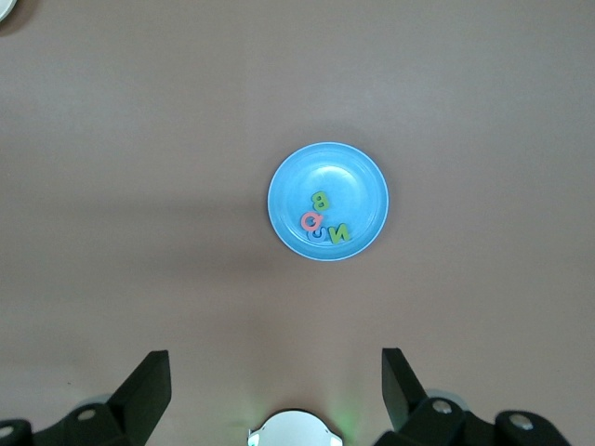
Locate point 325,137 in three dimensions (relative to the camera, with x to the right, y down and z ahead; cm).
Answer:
(4.3, -14.4, 59.0)

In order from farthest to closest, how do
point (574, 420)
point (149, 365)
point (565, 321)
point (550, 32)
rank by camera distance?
point (574, 420) > point (565, 321) > point (550, 32) > point (149, 365)

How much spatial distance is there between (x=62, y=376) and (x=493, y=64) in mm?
970

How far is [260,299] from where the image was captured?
659 mm

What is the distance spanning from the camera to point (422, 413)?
4.00 inches

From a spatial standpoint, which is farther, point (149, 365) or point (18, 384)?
point (18, 384)

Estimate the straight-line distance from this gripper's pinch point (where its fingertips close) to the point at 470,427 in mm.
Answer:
87

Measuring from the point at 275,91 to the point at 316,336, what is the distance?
1.443ft

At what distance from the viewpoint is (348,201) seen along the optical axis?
1.995 feet

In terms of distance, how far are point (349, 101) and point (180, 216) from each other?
346mm

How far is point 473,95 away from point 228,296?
0.54m

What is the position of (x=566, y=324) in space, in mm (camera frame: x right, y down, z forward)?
(483, 181, 644)

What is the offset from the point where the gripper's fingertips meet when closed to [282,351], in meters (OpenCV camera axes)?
(-0.022, 0.182, 0.518)

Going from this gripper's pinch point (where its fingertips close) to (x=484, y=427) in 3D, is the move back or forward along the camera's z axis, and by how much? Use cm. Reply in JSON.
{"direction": "back", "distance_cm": 6.3}

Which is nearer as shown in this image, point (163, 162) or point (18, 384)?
point (163, 162)

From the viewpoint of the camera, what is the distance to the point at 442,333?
65.8 centimetres

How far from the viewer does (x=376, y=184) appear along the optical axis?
59.0cm

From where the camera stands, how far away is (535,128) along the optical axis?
1.875 ft

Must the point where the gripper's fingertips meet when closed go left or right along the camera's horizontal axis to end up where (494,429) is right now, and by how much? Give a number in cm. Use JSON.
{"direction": "right", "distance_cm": 6.5}

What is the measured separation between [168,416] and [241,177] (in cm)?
51.6

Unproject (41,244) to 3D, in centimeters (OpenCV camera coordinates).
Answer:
(-47.5, 3.7, 65.6)

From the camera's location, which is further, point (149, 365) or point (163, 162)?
point (163, 162)

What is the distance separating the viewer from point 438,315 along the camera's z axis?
650mm

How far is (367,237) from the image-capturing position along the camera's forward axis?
605mm

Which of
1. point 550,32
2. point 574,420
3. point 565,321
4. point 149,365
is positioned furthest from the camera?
point 574,420

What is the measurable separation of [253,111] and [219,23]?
142mm

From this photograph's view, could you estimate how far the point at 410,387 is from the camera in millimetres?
115
